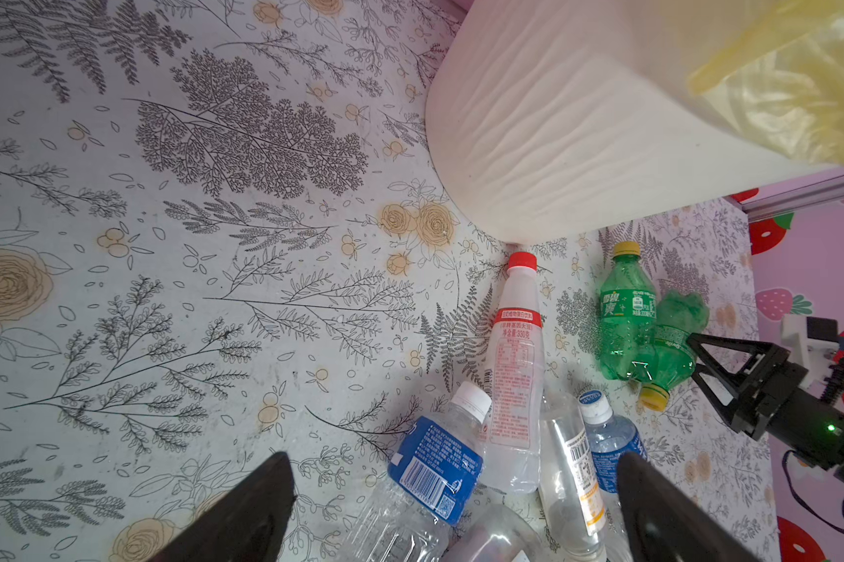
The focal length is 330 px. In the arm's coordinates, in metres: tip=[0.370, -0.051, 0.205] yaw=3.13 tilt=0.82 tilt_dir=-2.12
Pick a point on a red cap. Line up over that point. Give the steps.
Red cap: at (522, 259)
Going straight down, the gripper lands at: (333, 401)
Offset right in the picture ≈ 0.175 m
Offset up in the picture ≈ 0.123 m
Picture right, in the arm's axes = (cos(yaw), sin(yaw)) = (cos(3.13), sin(3.13)) = (-1.000, 0.012)
Picture up, in the arm's axes = (-sin(yaw), cos(yaw)) = (-0.012, -1.000)
Move = offset right × picture right + offset up × picture up = 0.175 × (-1.000, 0.012) + 0.123 × (-0.012, -1.000) = (-0.176, -0.121) m
Target = tip + move = (0.370, -0.051) + (-0.176, -0.121) = (0.194, -0.172) m
Distance to move = √((-0.176)² + (-0.121)²) = 0.214 m
Lined up before moving (within 0.02 m)? 0.214 ≥ 0.02, so no
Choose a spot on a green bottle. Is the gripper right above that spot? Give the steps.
Green bottle: at (628, 293)
Going straight down, the gripper lands at: (333, 401)
Offset right in the picture ≈ 0.318 m
Offset up in the picture ≈ 0.099 m
Picture right, in the arm's axes = (cos(yaw), sin(yaw)) = (cos(3.13), sin(3.13)) = (-1.000, 0.012)
Picture up, in the arm's axes = (-sin(yaw), cos(yaw)) = (-0.012, -1.000)
Move = offset right × picture right + offset up × picture up = 0.318 × (-1.000, 0.012) + 0.099 × (-0.012, -1.000) = (-0.319, -0.095) m
Target = tip + move = (0.370, -0.051) + (-0.319, -0.095) = (0.051, -0.146) m
Distance to move = √((-0.319)² + (-0.095)²) = 0.333 m
Lined up (within 0.02 m)? 0.333 ≥ 0.02, so no
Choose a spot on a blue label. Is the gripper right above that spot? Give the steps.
Blue label: at (433, 466)
Going straight down, the gripper lands at: (333, 401)
Offset right in the picture ≈ 0.061 m
Offset up in the picture ≈ -0.040 m
Picture right, in the arm's axes = (cos(yaw), sin(yaw)) = (cos(3.13), sin(3.13)) = (-1.000, 0.012)
Picture up, in the arm's axes = (-sin(yaw), cos(yaw)) = (-0.012, -1.000)
Move = offset right × picture right + offset up × picture up = 0.061 × (-1.000, 0.012) + (-0.040) × (-0.012, -1.000) = (-0.061, 0.041) m
Target = tip + move = (0.370, -0.051) + (-0.061, 0.041) = (0.309, -0.010) m
Distance to move = √((-0.061)² + 0.041²) = 0.073 m
Lined up (within 0.02 m)? 0.073 ≥ 0.02, so no
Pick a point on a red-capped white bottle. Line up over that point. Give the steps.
Red-capped white bottle: at (516, 344)
Going straight down, the gripper lands at: (333, 401)
Offset right in the picture ≈ 0.146 m
Offset up in the picture ≈ 0.041 m
Picture right, in the arm's axes = (cos(yaw), sin(yaw)) = (cos(3.13), sin(3.13)) = (-1.000, 0.012)
Picture up, in the arm's axes = (-sin(yaw), cos(yaw)) = (-0.012, -1.000)
Move = offset right × picture right + offset up × picture up = 0.146 × (-1.000, 0.012) + 0.041 × (-0.012, -1.000) = (-0.146, -0.039) m
Target = tip + move = (0.370, -0.051) + (-0.146, -0.039) = (0.224, -0.090) m
Distance to move = √((-0.146)² + (-0.039)²) = 0.151 m
Lined up before moving (within 0.02 m)? 0.151 ≥ 0.02, so no
